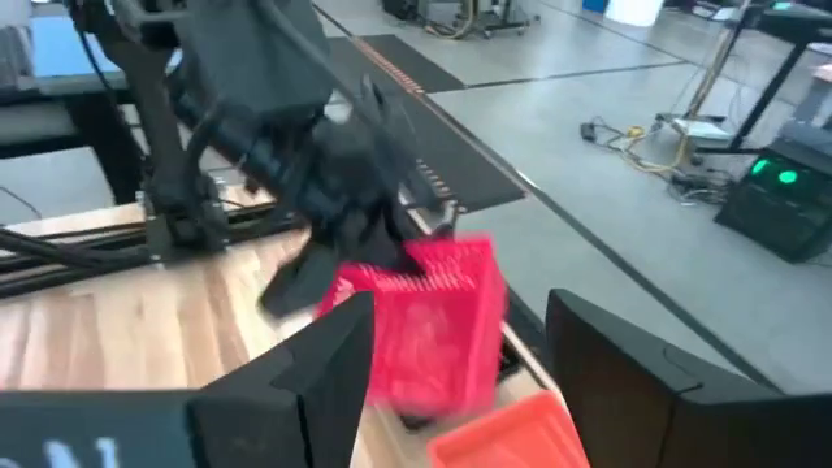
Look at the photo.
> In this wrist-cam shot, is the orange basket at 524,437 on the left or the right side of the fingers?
right
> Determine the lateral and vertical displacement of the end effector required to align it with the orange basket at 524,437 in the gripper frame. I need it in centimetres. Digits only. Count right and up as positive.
10.1, -31.9
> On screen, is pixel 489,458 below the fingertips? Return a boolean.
true
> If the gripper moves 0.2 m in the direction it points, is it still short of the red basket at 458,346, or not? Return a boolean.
false
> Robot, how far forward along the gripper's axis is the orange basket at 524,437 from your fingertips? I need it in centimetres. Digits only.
26.2
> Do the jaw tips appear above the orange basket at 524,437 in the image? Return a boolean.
true
